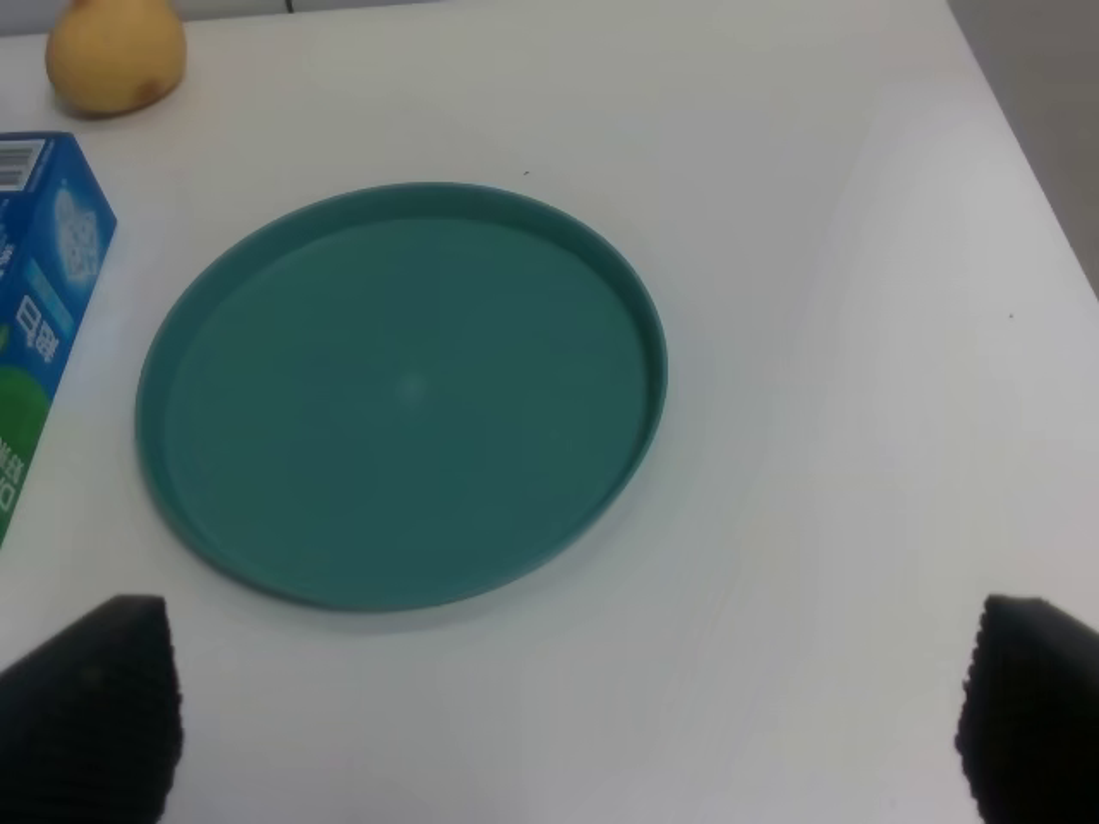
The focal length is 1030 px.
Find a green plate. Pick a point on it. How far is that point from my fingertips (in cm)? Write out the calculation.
Where the fingertips would meet: at (586, 683), depth ~ 12.0 cm
Green plate: at (402, 393), depth ~ 45.7 cm
Ahead = object depth - fingertip depth = 45.7 - 12.0 = 33.7 cm
Right of the fingertips ~ -6.8 cm
Down from the fingertips ~ -4.2 cm
Straight-line distance = sqrt(ahead**2 + right**2 + down**2) = sqrt(33.7**2 + (-6.8)**2 + (-4.2)**2) = 34.6 cm
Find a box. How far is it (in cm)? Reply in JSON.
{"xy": [55, 213], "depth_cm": 47.3}
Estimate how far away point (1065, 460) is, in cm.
42.5
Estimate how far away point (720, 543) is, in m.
0.410
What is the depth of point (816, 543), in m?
0.408
